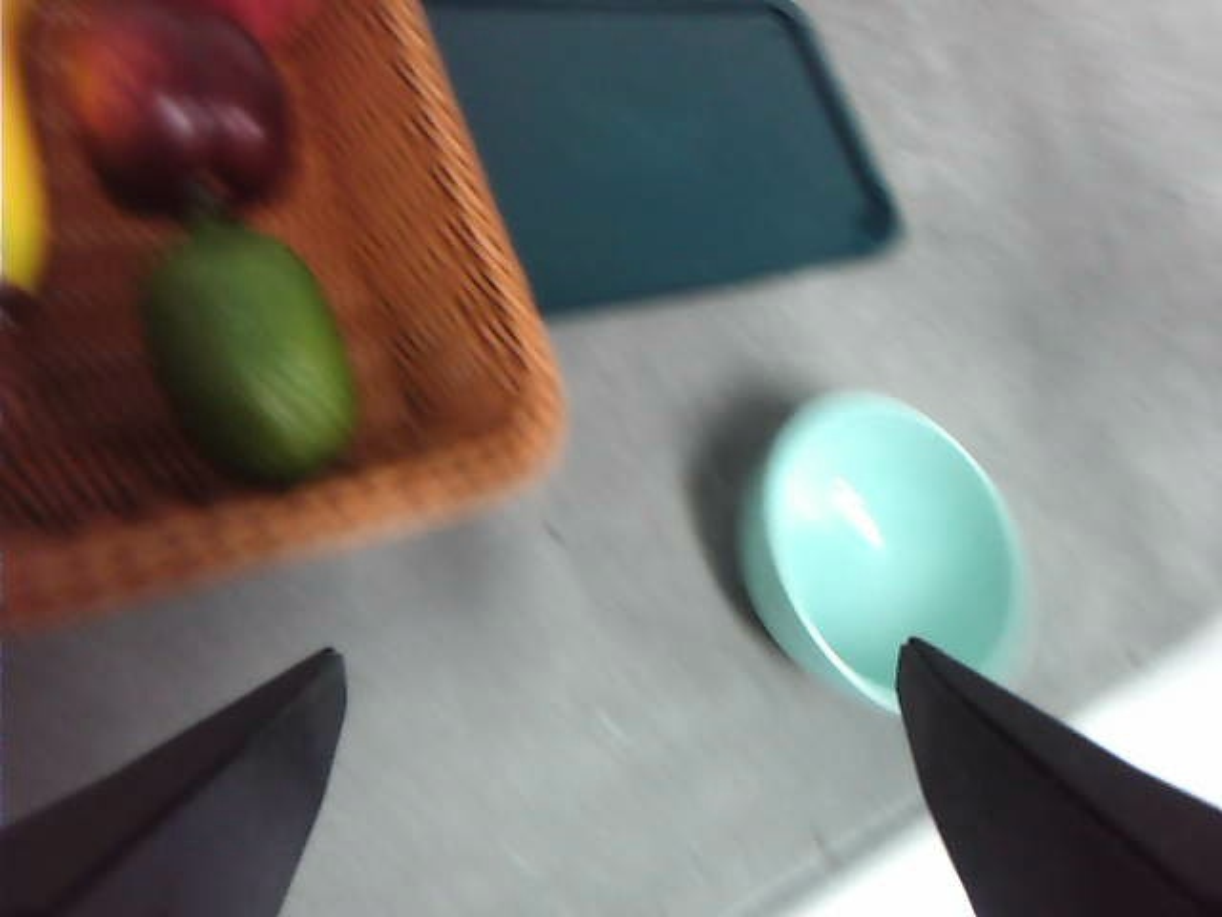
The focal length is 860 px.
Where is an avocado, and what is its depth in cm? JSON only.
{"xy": [254, 348], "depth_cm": 24.6}
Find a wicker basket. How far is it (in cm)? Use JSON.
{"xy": [461, 287], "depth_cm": 29.9}
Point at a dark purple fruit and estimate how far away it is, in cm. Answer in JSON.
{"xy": [182, 125], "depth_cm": 26.1}
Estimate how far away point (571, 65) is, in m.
0.419
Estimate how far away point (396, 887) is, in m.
0.277
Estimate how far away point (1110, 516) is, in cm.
47.9
